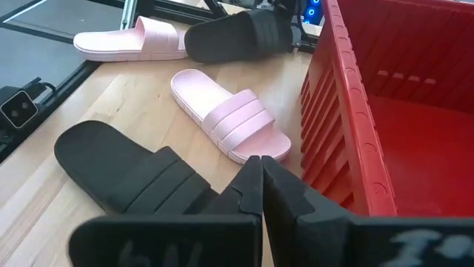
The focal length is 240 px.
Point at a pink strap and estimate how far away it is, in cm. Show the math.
Position in the image: (158, 32)
Edges: (143, 34), (177, 34)
Size in the image = 177 - 143 = 34 px
Actual size ≈ 7.1 cm
Distance from the camera = focal length * actual size / size in the image = 240 * 7.1 / 34 = 50.1 cm
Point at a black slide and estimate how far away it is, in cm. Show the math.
Position in the image: (249, 35)
Edges: (233, 15), (243, 59)
Size in the image = sqrt((243 - 233)^2 + (59 - 15)^2) = 45 px
Actual size ≈ 9.5 cm
Distance from the camera = focal length * actual size / size in the image = 240 * 9.5 / 45 = 50.7 cm
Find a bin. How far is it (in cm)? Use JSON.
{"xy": [387, 90], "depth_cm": 52.3}
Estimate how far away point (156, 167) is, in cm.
27.6
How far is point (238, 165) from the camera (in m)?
0.376
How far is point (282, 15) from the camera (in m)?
0.579
